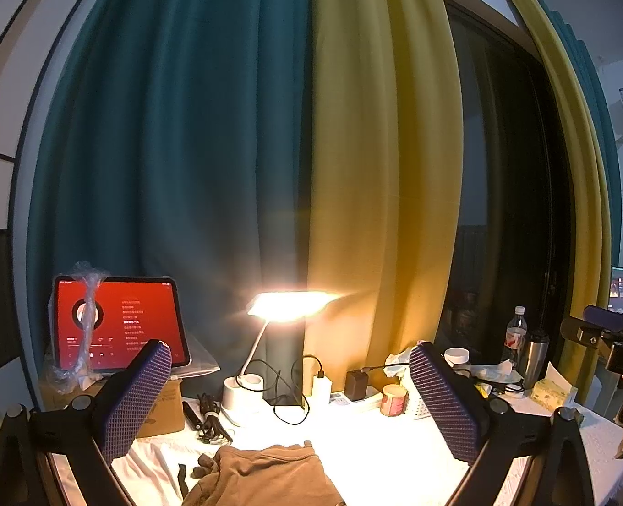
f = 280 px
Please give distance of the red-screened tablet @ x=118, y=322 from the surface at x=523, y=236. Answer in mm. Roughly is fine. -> About 1385 millimeters
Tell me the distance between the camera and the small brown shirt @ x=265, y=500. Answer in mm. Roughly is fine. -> About 276 millimeters
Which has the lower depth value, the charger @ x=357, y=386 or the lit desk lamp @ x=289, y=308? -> The lit desk lamp
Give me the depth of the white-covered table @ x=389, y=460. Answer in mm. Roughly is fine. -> About 399 millimeters
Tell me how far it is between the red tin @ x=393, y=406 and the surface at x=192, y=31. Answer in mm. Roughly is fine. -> About 932 millimeters
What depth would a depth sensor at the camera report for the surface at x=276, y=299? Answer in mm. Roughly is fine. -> About 403 millimeters
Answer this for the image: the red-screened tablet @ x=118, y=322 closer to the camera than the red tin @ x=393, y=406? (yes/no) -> Yes
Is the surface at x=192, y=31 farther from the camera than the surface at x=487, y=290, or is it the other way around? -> The surface at x=487, y=290
